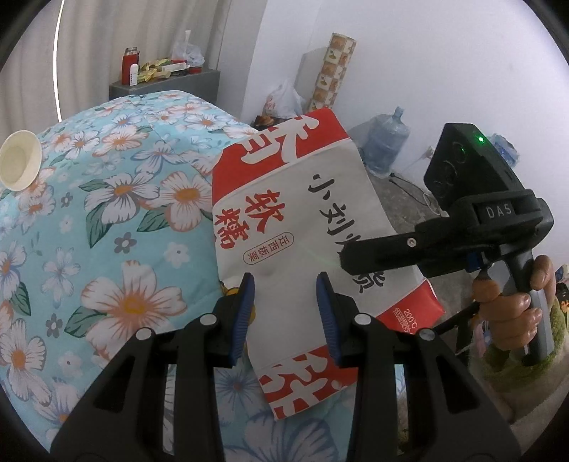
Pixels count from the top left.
The point at (361, 70) is further than the point at (277, 375) by how much in mm? Reply in plain English.
The gap is 1066mm.
Find the patterned roll. Give the pixel, then the depth in mm.
(330, 71), 1118mm
Any grey cabinet in view? (Y/N)
Y
